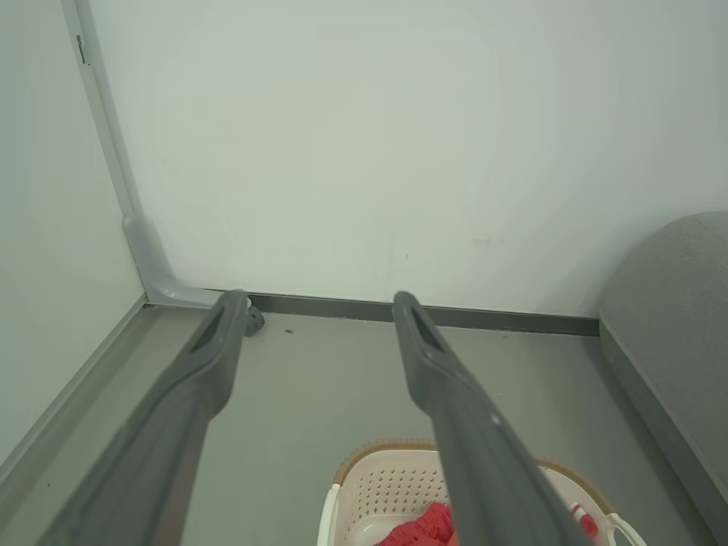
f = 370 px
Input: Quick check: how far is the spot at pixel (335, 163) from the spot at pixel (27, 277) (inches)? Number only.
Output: 17.8
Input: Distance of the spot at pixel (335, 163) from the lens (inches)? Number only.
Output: 23.4
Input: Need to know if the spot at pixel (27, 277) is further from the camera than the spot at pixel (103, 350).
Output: no
